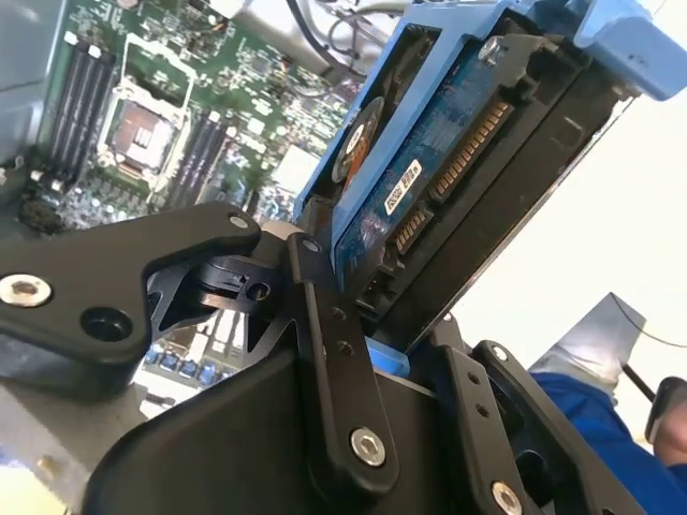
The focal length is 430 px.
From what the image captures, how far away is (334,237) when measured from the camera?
0.454ft

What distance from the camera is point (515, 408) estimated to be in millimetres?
106

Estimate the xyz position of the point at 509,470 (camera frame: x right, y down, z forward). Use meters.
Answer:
(0.031, 0.040, 0.077)

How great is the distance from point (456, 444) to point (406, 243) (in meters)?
0.048

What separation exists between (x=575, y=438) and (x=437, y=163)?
7.1 cm

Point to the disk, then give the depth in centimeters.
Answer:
(451, 162), 9.9 centimeters

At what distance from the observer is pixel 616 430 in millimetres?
977

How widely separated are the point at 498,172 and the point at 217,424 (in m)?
0.075

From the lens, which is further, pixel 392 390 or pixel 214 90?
pixel 214 90

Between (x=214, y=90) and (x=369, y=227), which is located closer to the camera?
(x=369, y=227)

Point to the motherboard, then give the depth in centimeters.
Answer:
(160, 119), 42.8 centimeters

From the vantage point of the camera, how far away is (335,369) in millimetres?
77

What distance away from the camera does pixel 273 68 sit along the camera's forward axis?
1.346ft

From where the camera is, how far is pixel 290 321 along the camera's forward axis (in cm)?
9.4

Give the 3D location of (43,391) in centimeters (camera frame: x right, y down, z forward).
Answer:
(-4.4, 2.0, 6.2)

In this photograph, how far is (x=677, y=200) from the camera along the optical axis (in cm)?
52.0

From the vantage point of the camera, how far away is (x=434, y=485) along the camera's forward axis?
0.246 feet

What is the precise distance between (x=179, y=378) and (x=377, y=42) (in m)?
0.381

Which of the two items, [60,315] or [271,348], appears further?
[271,348]
